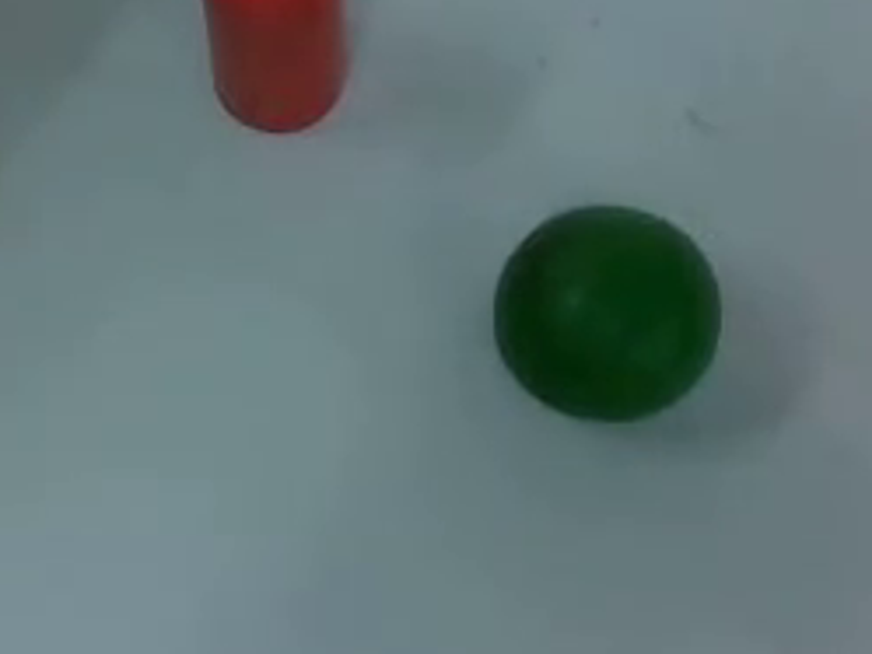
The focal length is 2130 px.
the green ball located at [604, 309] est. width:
4.4 centimetres
